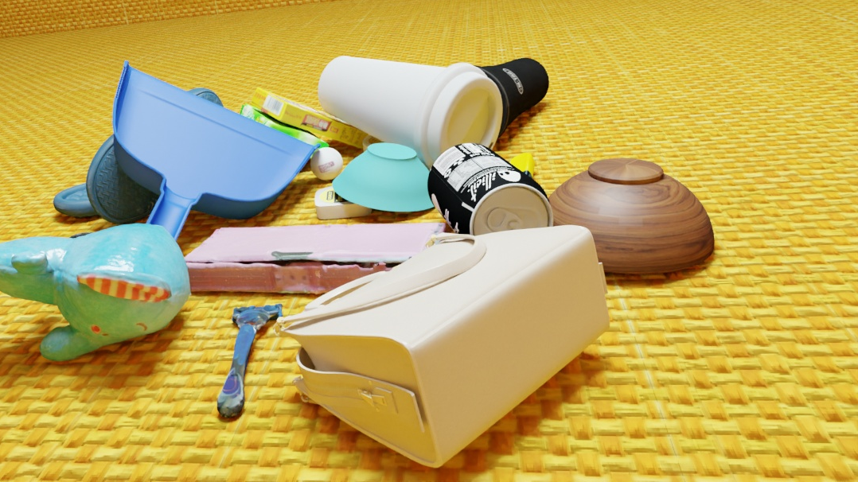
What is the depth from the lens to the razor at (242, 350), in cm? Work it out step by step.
Opposite edges: (266, 305), (220, 417)
Actual size across the line of sight ≈ 9.1 cm
Size in pixels = √((266 − 220)² + (417 − 305)²) = 121 px
Focal length ≈ 730 px
Depth = focal length × actual size / size in pixels = 730 × 9.1 / 121 = 54.9 cm
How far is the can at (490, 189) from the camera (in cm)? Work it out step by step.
Opposite edges: (428, 190), (544, 190)
Actual size across the line of sight ≈ 10.5 cm
Size in pixels = 544 − 428 = 116 px
Depth = focal length × actual size / size in pixels = 730 × 10.5 / 116 = 66.1 cm
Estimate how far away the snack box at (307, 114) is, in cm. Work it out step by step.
Opposite edges: (255, 90), (378, 141)
Actual size across the line of sight ≈ 17.8 cm
Size in pixels = √((378 − 255)² + (141 − 90)²) = 133 px
Depth = focal length × actual size / size in pixels = 730 × 17.8 / 133 = 97.7 cm
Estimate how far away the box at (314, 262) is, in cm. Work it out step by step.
Opposite edges: (186, 256), (424, 247)
Actual size across the line of sight ≈ 21.7 cm
Size in pixels = √((424 − 186)² + (256 − 247)²) = 238 px
Depth = focal length × actual size / size in pixels = 730 × 21.7 / 238 = 66.6 cm
